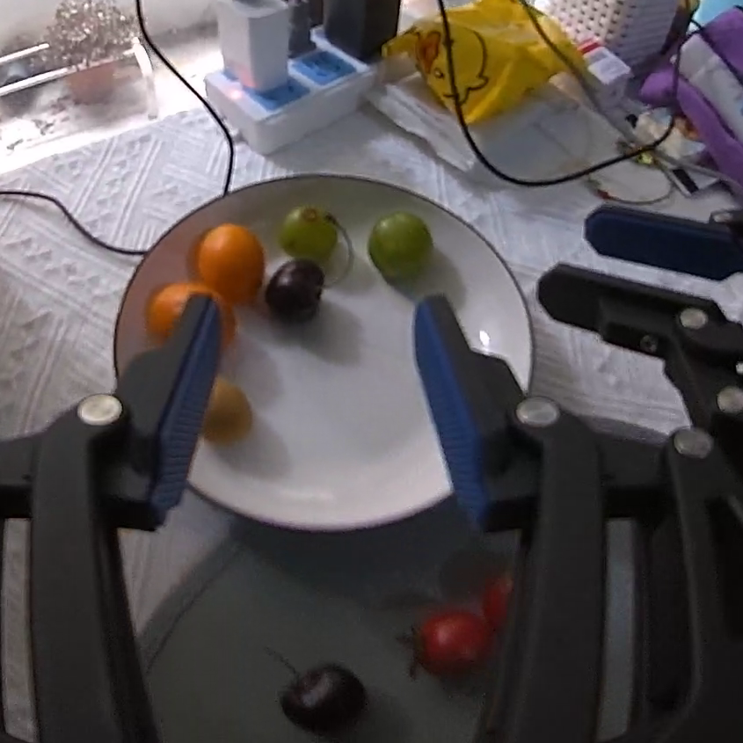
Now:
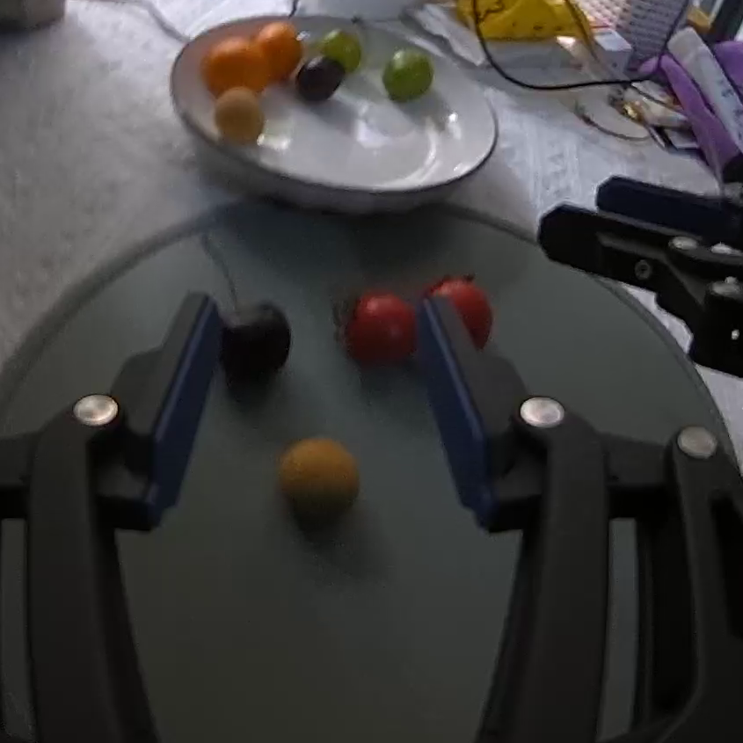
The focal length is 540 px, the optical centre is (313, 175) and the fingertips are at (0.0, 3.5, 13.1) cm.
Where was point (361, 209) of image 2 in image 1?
[402, 516]
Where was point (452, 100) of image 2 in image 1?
[461, 264]
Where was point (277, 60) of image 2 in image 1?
[236, 283]
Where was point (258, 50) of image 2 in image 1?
[209, 283]
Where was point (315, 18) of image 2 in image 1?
[264, 188]
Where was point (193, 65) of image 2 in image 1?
[134, 320]
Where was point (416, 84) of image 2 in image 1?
[414, 262]
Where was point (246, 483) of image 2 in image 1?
out of view
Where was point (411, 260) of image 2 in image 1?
[467, 551]
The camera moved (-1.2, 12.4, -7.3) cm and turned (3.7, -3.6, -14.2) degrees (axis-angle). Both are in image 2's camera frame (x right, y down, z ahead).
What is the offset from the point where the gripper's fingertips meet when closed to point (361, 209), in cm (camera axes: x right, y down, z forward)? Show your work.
In image 1: (402, 516)
Lens distortion: too large to triangulate
Depth ~ 23.2 cm
Right of the camera = (x - centre x) * depth / focal length = (361 - 313) * 23.2 / 540 = 2.1 cm
Down from the camera = (y - centre y) * depth / focal length = (209 - 175) * 23.2 / 540 = 1.5 cm
Offset = (right, down, depth) - fingertips = (2.1, 1.5, 23.2) - (0.0, 3.5, 13.1) = (2.1, -2.0, 10.1) cm
Between the fingers? no
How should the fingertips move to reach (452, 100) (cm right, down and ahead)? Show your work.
In image 1: (461, 264)
Lens distortion: small
Corrected for the turn = (461, 264) rotated by (-3.7, 3.6, 14.2) degrees = (469, 341)
Disparity in y = 341 - 100 = 241 px
Pixels from centre = 341 - 175 = 166 px
Depth = (focal length * move down - pixels from centre * move ahead) / disparity = (540 * 12.4 - 166 * (-7.3)) / 241 = (6696 - (-1211.8)) / 241 = 7907.8 / 241 = 32.8 cm
Right of the camera ~ 8.7 cm
Down from the camera ~ -4.7 cm
Offset = (right, down, depth) - fingertips = (8.7, -4.7, 32.8) - (0.0, 3.5, 13.1) = (8.7, -8.2, 19.7) cm
Between the fingers? no
